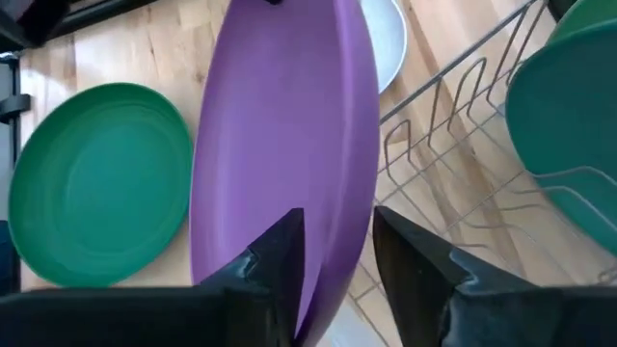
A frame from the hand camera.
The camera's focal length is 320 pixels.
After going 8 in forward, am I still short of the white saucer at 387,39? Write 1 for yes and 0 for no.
1

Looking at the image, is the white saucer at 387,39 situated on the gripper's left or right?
right

